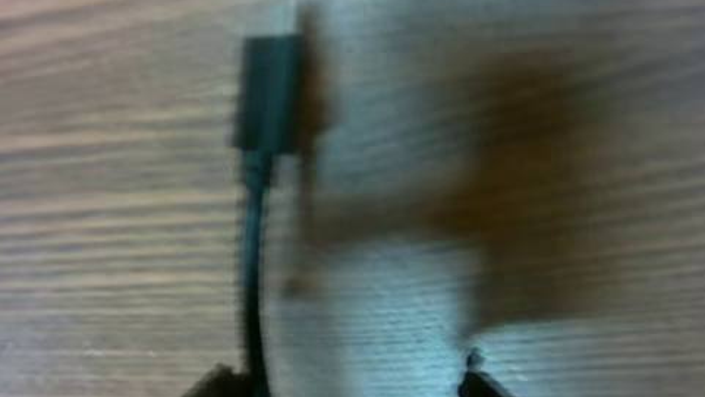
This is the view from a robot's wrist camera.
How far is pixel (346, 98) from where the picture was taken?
9.8 centimetres.

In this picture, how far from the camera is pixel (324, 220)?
10.8 centimetres.

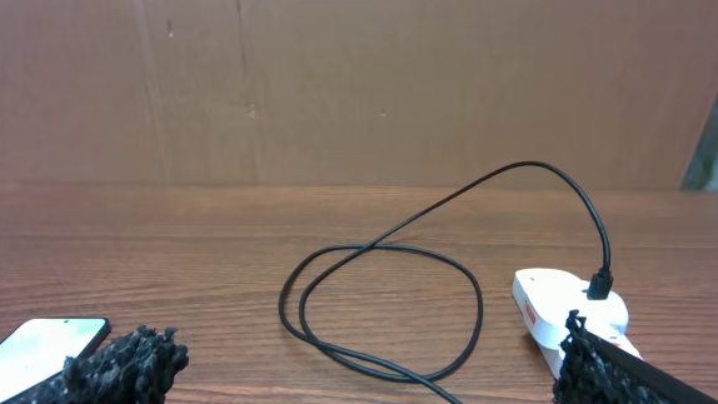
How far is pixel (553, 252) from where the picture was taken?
46.3 centimetres.

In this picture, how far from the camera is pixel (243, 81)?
58.5 centimetres.

